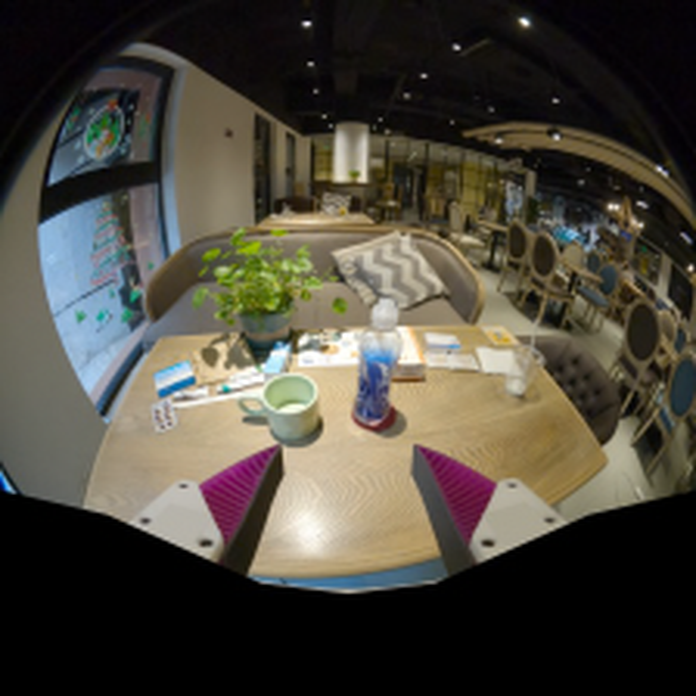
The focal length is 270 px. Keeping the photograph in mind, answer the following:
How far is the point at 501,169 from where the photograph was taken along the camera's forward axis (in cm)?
491.2

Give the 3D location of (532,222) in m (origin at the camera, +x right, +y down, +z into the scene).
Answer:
(4.565, -3.100, 5.044)

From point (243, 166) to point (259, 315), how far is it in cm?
310.1

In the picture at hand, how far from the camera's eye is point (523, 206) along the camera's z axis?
16.656ft

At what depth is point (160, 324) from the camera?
3.673ft

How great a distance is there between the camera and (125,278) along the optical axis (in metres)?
1.125

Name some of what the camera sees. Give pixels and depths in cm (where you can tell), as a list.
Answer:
- potted plant (262, 296): 57.1 cm
- round wooden table (343, 467): 42.6 cm
- clear plastic water bottle (380, 368)
- light green mug (290, 405)
- small white cup (520, 386): 56.0 cm

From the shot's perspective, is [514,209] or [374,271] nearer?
[374,271]

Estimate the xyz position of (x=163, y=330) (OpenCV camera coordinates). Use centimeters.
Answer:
(-89.2, -7.5, 107.3)

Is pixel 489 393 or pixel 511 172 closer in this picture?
pixel 489 393

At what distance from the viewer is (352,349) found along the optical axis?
0.707 metres

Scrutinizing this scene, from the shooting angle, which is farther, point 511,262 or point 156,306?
point 511,262

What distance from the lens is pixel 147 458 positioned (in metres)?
0.380

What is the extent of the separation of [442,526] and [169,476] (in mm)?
483

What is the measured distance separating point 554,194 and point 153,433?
7.810 m

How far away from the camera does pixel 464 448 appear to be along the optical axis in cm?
45.7

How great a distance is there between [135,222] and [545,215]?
7.731 meters

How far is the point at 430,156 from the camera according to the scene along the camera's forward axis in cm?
493.4
